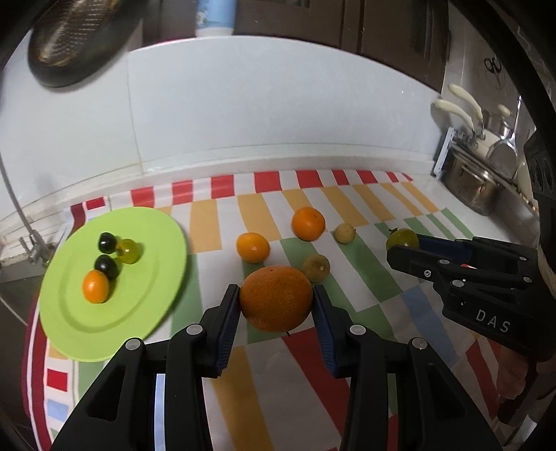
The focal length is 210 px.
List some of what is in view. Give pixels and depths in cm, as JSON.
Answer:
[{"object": "lime green plate", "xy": [146, 302], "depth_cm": 16.7}, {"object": "white tiled wall", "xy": [278, 115], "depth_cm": 30.5}, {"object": "tomato", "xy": [402, 238], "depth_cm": 14.7}, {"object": "small orange fruit", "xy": [96, 286], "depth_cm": 15.0}, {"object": "striped cloth", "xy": [348, 194], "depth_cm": 34.9}]

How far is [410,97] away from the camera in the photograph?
32.9 centimetres

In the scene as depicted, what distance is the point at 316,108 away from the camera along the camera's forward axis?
0.312 m

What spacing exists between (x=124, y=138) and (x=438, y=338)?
0.487 metres

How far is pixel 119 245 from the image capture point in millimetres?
192

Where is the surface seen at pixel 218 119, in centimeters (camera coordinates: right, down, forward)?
(-8.6, -17.5, 28.0)

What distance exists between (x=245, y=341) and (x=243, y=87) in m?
0.322

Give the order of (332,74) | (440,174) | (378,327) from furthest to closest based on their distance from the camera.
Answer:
1. (440,174)
2. (332,74)
3. (378,327)

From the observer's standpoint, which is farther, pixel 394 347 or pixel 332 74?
pixel 332 74

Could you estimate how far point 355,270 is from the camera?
0.228 m

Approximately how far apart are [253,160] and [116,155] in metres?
0.229

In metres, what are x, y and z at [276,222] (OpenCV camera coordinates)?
(0.001, -0.017, 0.282)

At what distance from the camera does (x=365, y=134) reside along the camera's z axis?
374 mm

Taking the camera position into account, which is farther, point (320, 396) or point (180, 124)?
point (180, 124)

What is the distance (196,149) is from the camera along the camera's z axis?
302 millimetres

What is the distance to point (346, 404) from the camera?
0.123 metres

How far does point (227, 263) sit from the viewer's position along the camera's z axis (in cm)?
22.6

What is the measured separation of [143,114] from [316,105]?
276mm
